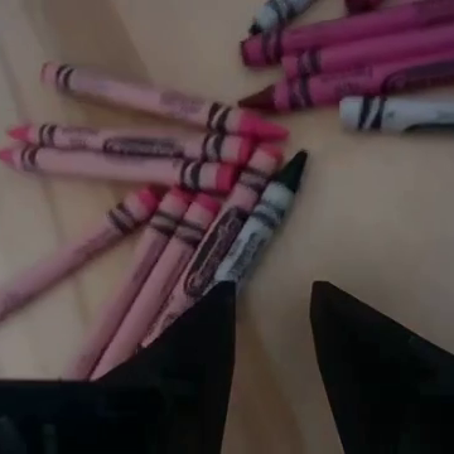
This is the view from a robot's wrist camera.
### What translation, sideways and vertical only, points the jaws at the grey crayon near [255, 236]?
Left by 0.6 cm and up by 1.4 cm.

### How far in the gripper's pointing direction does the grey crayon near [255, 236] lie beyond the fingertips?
1.2 cm.

